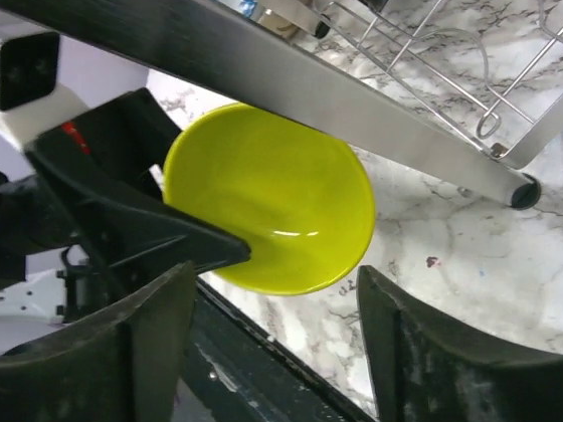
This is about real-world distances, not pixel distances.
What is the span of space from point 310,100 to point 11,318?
516 mm

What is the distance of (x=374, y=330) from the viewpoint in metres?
0.129

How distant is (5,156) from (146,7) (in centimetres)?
75.3

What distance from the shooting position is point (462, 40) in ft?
0.963

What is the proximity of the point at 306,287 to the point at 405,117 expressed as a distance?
0.361ft

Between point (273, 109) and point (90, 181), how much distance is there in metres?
0.129

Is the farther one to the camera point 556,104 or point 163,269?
point 163,269

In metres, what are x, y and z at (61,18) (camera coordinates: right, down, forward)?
(-0.045, -0.039, 0.082)

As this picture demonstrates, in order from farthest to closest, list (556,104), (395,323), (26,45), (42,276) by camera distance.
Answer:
(42,276)
(26,45)
(556,104)
(395,323)

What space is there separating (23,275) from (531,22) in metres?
0.413

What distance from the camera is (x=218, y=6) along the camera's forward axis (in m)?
0.093

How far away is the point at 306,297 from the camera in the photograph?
1.275ft

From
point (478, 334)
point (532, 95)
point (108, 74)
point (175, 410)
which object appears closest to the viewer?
point (478, 334)

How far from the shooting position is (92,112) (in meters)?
0.239

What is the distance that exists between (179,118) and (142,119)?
40.2cm

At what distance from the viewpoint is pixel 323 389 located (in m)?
0.361

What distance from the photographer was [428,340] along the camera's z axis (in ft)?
0.255

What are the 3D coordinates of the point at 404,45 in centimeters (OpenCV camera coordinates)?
(10.4, -14.0, 33.3)

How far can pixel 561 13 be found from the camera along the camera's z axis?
24.6cm

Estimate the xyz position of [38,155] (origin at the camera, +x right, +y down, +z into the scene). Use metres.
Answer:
(-0.118, -0.027, 0.194)

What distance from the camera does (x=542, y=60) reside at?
25.1cm

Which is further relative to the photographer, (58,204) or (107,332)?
(58,204)
